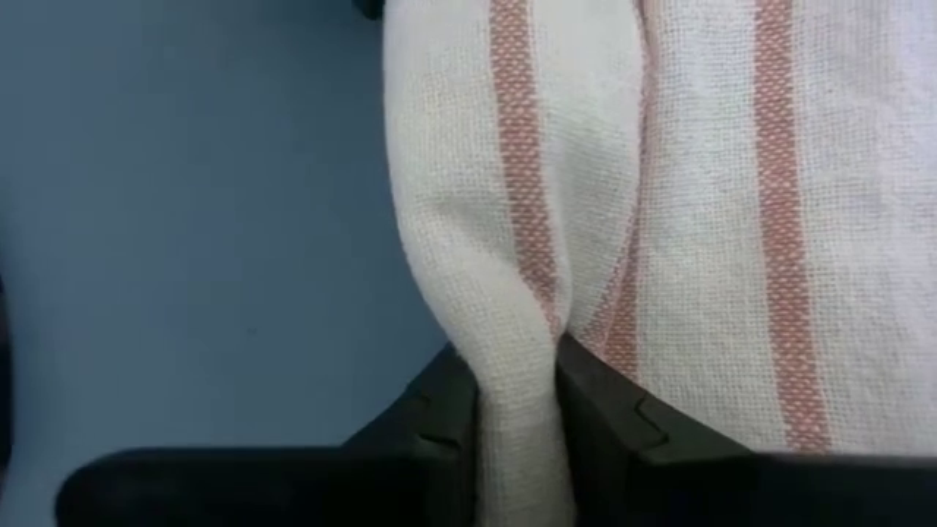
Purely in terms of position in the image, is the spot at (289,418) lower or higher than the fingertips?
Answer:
lower
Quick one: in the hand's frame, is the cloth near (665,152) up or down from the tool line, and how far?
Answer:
up: 41 mm
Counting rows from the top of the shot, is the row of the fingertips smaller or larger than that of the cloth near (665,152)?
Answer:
larger
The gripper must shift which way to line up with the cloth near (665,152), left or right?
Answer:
right
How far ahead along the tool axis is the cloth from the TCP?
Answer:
23 mm
